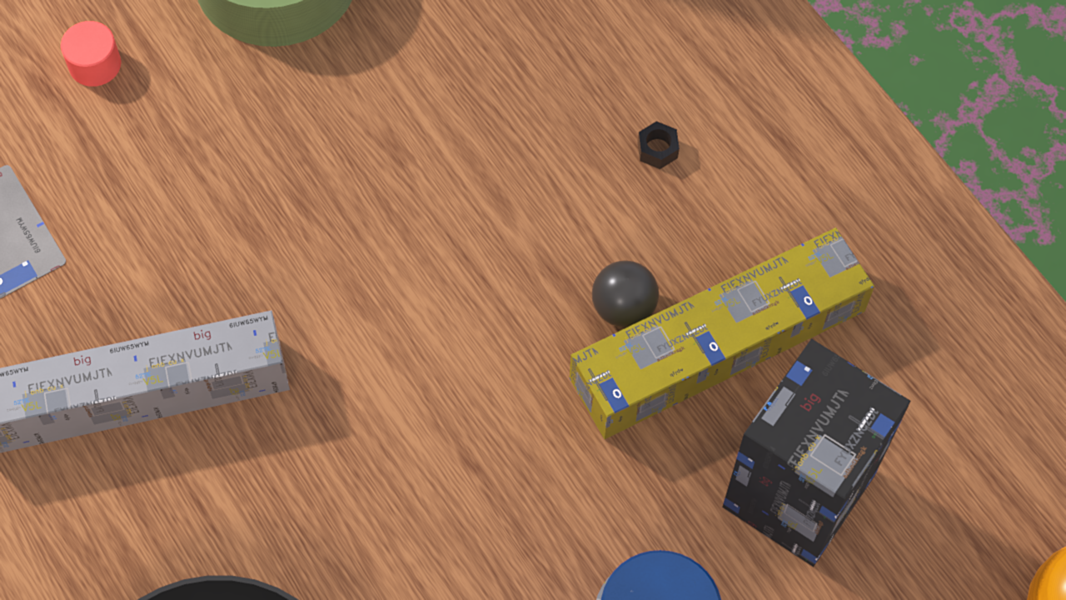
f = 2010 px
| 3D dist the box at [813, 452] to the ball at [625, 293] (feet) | 0.6 |
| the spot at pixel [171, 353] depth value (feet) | 4.0 |
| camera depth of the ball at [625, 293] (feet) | 4.1 |
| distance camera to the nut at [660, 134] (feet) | 4.4 |
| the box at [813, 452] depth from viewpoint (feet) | 3.7 |
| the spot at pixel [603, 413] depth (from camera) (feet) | 4.0 |
